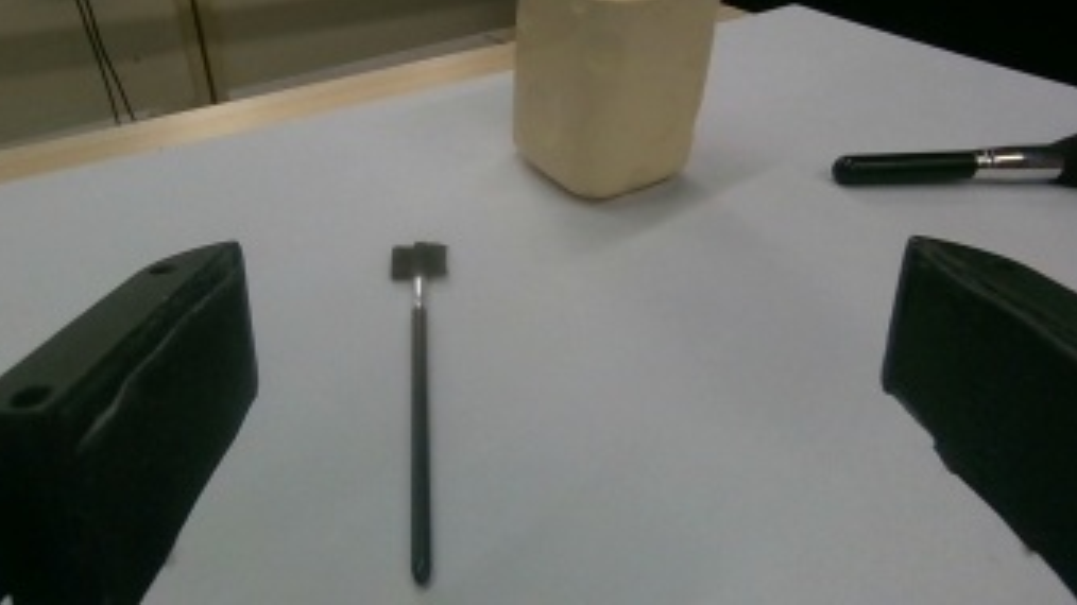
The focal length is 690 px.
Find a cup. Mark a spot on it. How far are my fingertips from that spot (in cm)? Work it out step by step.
Where the fingertips would meet: pixel (560, 269), depth ≈ 11.4 cm
Cup: pixel (616, 27), depth ≈ 30.7 cm
Ahead = object depth − fingertip depth = 30.7 − 11.4 = 19.3 cm
Right of the fingertips ≈ 4.1 cm
Down from the fingertips ≈ -9.5 cm
Distance = √(ahead² + right² + down²) = √(19.3² + 4.1² + (-9.5)²) = 21.9 cm
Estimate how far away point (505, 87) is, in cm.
49.0
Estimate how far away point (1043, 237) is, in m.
0.353
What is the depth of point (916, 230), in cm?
35.5
